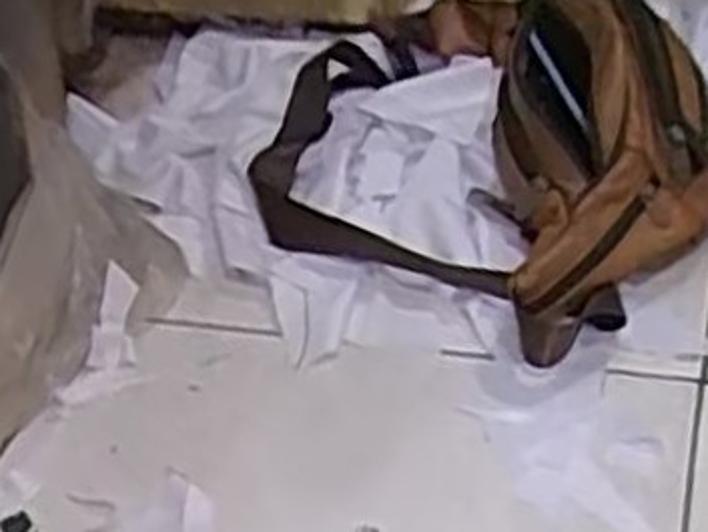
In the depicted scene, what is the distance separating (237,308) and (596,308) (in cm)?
24.1

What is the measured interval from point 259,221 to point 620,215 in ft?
0.876

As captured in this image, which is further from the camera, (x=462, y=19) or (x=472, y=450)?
(x=462, y=19)

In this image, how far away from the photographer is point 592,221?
2.868 feet

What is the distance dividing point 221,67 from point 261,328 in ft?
1.171

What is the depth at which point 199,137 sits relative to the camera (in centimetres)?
104.5

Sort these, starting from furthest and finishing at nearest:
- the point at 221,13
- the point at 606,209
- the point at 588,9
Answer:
the point at 221,13, the point at 588,9, the point at 606,209

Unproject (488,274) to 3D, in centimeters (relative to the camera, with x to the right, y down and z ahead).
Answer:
(8.6, 0.5, 88.2)

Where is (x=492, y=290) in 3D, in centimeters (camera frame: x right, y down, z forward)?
(8.9, 1.5, 87.7)

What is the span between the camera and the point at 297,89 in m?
1.065

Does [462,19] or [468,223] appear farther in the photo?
[462,19]

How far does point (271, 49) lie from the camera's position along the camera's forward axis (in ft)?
3.819

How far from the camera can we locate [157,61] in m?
1.225

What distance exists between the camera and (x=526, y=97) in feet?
3.263

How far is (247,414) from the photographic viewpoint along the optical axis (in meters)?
0.836

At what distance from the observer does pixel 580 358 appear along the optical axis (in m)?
0.826

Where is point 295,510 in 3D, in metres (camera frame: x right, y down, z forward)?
(-0.033, 0.136, 0.762)

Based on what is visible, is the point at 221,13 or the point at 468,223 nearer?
the point at 468,223

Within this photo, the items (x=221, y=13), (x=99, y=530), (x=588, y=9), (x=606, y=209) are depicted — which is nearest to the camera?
(x=99, y=530)

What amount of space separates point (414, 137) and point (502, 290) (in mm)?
176

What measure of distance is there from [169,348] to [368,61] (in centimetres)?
30.2

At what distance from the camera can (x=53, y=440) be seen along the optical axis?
0.821 meters

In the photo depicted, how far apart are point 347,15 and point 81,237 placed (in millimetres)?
368
